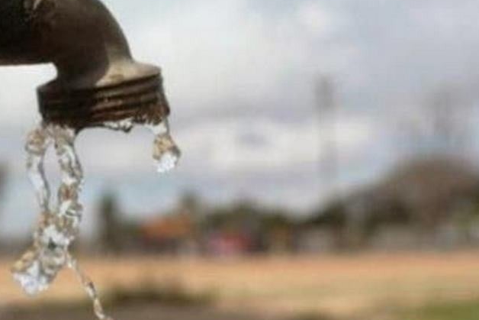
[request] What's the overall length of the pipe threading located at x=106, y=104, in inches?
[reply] about 1.1 in
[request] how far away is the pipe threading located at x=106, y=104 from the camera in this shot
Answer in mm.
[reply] about 430 mm
